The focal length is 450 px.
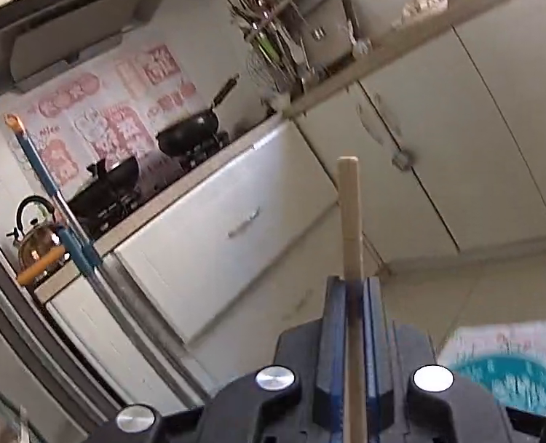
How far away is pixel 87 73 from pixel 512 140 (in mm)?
1664

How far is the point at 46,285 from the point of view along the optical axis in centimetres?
108.4

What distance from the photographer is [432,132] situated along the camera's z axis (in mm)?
1203

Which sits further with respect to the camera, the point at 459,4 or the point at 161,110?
the point at 161,110

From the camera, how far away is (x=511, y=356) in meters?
0.256

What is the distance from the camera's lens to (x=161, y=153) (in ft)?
6.166

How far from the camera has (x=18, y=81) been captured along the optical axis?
61.27 inches

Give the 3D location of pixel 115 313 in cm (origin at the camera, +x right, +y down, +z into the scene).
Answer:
(-26.2, 15.3, 69.5)

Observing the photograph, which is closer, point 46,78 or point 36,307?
point 36,307

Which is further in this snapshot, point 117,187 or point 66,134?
point 66,134

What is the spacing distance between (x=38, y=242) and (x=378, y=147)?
1.189 meters

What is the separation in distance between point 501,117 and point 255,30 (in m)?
1.295

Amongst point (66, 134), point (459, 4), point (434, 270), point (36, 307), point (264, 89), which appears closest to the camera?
point (36, 307)

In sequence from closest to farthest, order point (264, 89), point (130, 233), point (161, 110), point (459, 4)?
point (459, 4)
point (130, 233)
point (161, 110)
point (264, 89)

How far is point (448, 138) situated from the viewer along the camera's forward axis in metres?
1.177

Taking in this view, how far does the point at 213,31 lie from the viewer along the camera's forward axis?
2.085m

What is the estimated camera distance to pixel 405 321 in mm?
1405

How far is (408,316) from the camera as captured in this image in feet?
4.666

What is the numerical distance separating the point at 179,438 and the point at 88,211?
1.465 meters

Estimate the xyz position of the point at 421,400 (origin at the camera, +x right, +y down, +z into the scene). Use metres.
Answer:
(0.026, 0.034, 0.076)

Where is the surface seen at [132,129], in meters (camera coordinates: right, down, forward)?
(-0.612, -0.377, 1.837)

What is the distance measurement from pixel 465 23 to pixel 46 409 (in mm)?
1162

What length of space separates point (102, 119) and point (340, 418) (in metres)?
1.900
